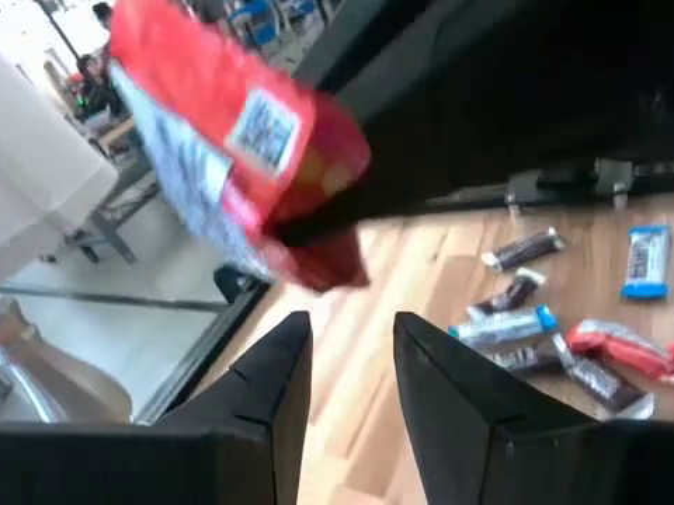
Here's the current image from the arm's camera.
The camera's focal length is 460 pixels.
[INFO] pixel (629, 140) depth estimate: 0.09 meters
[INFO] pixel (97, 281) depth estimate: 3.58 meters
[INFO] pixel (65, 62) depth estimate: 3.83 meters
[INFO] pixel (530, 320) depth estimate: 0.40 meters
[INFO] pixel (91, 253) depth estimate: 4.14 meters
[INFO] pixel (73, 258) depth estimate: 4.30 meters
